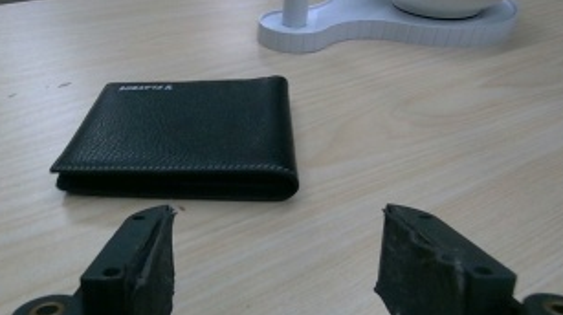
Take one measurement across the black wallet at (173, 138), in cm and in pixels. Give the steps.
Physical size ≈ 11.0 cm
Edges: (72, 138), (292, 138)
Size in pixels = 292 - 72 = 220 px
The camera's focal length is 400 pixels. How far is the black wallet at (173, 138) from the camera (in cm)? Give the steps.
Distance from the camera = focal length × physical size / size in pixels = 400 × 11.0 / 220 = 20.0 cm
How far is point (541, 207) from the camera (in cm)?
18.9
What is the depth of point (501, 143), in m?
0.227
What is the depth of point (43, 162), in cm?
20.4
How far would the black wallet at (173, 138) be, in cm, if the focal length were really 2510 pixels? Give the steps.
Distance from the camera = focal length × physical size / size in pixels = 2510 × 11.0 / 220 = 125.5 cm
